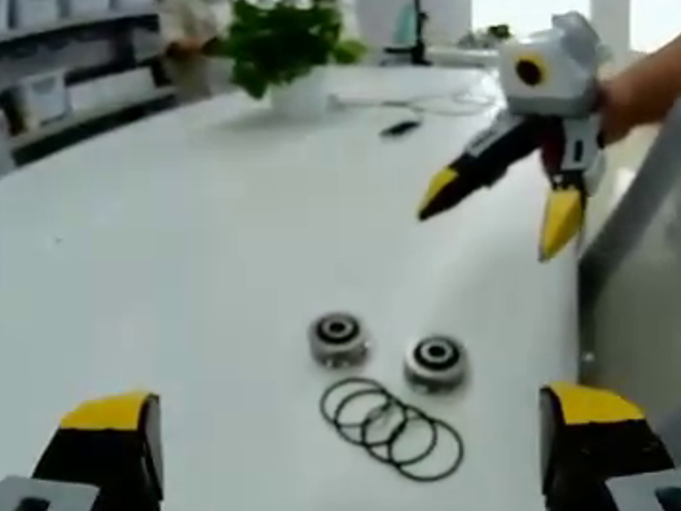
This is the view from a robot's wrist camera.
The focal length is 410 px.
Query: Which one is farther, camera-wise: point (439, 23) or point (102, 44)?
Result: Point (439, 23)
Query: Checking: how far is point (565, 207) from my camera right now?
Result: 237 millimetres
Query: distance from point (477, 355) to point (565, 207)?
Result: 118 millimetres
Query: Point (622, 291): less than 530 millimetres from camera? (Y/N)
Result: Y
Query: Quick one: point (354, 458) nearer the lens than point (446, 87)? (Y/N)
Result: Y
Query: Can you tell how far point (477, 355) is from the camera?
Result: 272 millimetres
